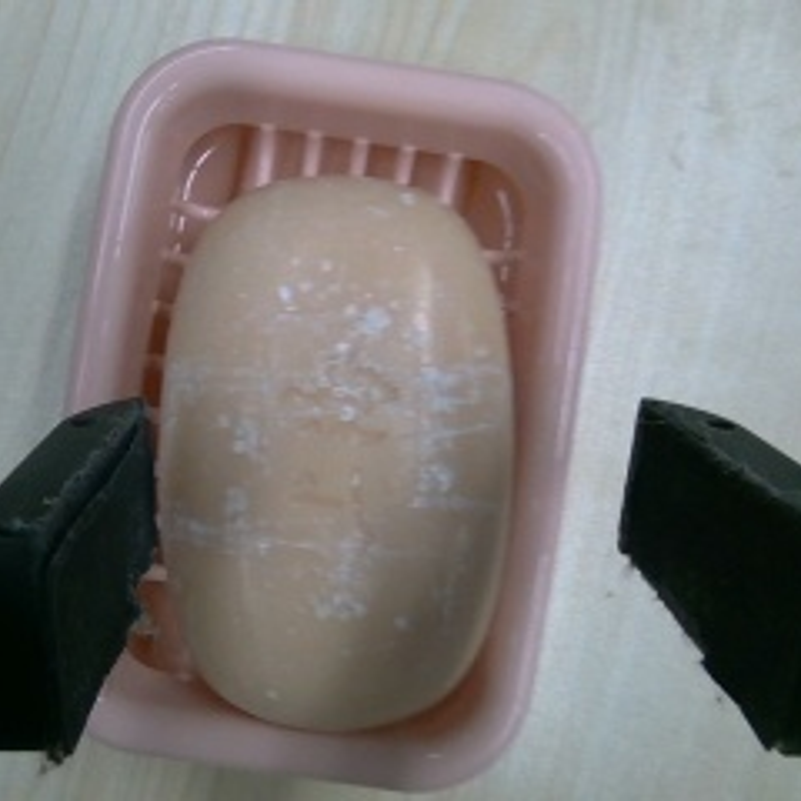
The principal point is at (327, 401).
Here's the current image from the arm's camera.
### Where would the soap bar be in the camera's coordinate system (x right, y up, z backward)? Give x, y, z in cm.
(0.2, -0.1, -10.9)

